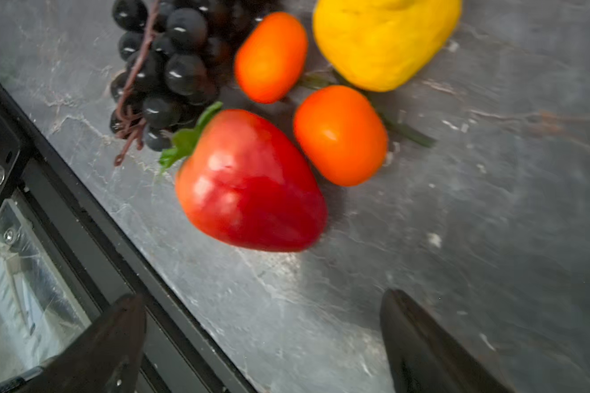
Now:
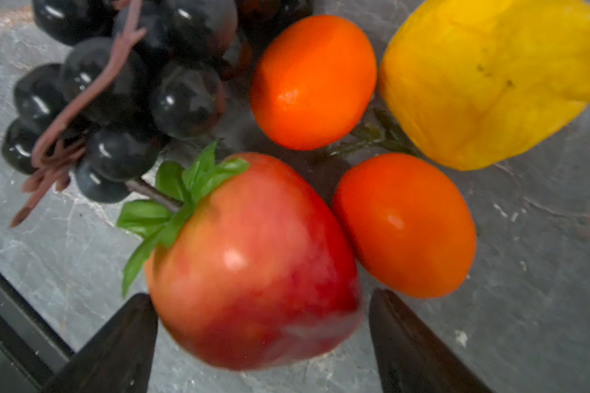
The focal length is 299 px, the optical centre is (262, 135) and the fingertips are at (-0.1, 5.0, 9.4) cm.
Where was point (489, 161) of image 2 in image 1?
[394, 76]
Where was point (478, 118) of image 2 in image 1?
[357, 43]
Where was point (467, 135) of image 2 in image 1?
[360, 58]
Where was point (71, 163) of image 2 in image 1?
[140, 128]
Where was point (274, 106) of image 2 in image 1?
[241, 75]
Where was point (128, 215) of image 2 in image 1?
[167, 153]
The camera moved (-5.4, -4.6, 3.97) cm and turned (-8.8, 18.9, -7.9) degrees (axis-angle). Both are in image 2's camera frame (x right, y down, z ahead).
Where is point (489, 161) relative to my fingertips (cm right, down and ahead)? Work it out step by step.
Match in image 1: (394, 76)
Lens distortion: small
Without the rotation = (394, 76) rotated by (8.8, -18.9, 7.9) degrees = (300, 45)
Parallax in x = 300 - 489 = -189 px
Pixels from centre = 300 - 262 = 38 px
Depth = (focal length × move right - pixels from centre × move ahead) / parallax = (299 × (-5.4) - 38 × 3.97) / (-189) = (-1614.6 - 150.86) / (-189) = -1765.46 / (-189) = 9.3 cm
Right of the camera = (x - centre x) × depth / focal length = (489 - 262) × 9.3 / 299 = 7.1 cm
Down from the camera = (y - centre y) × depth / focal length = (161 - 135) × 9.3 / 299 = 0.8 cm
Offset = (right, down, depth) - fingertips = (7.1, 0.8, 9.3) - (-0.1, 5.0, 9.4) = (7.2, -4.2, -0.1) cm
Would closing now pinch that exact spot? no
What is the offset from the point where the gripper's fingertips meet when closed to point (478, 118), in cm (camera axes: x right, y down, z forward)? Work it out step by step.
Match in image 1: (357, 43)
Lens distortion: small
Without the rotation = (357, 43) rotated by (8.8, -18.9, 7.9) degrees = (273, 4)
Parallax in x = 273 - 478 = -205 px
Pixels from centre = 273 - 262 = 11 px
Depth = (focal length × move right - pixels from centre × move ahead) / parallax = (299 × (-5.4) - 11 × 3.97) / (-205) = (-1614.6 - 43.67) / (-205) = -1658.27 / (-205) = 8.1 cm
Right of the camera = (x - centre x) × depth / focal length = (478 - 262) × 8.1 / 299 = 5.9 cm
Down from the camera = (y - centre y) × depth / focal length = (118 - 135) × 8.1 / 299 = -0.5 cm
Offset = (right, down, depth) - fingertips = (5.9, -0.5, 8.1) - (-0.1, 5.0, 9.4) = (6.0, -5.5, -1.3) cm
Would closing now pinch that exact spot? no
